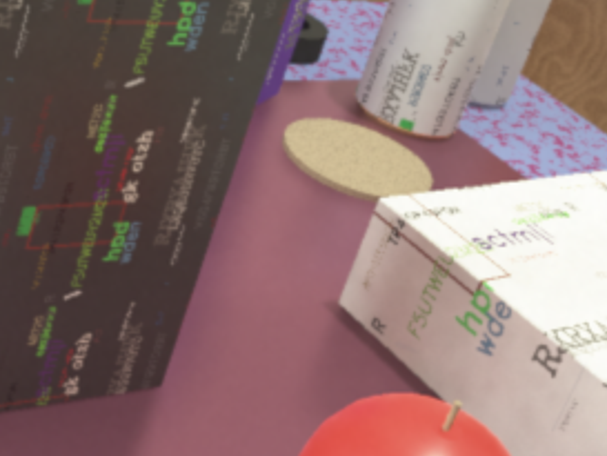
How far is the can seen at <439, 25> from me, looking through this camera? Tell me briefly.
Approximately 30.4 inches.

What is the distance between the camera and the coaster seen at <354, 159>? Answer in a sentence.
It's roughly 29.4 inches from the lens.

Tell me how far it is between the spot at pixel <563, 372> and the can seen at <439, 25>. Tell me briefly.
Roughly 11.8 inches in a straight line.

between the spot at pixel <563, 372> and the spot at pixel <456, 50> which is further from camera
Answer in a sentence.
The spot at pixel <456, 50> is more distant.

